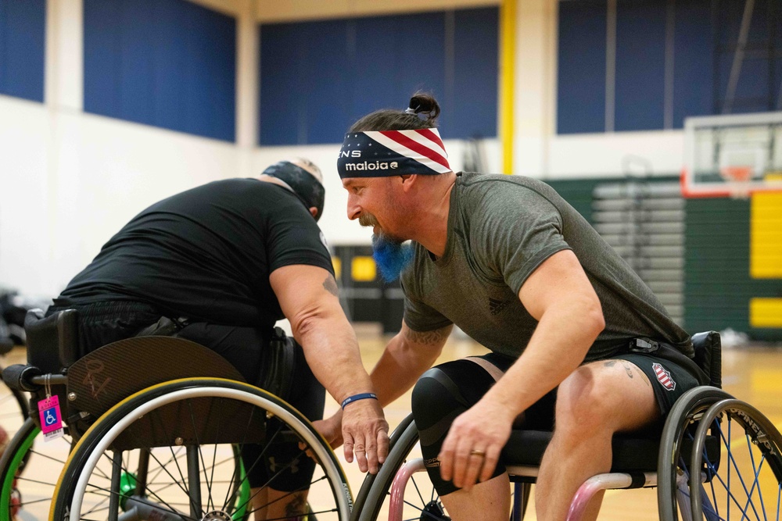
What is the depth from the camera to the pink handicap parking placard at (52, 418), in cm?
182.4
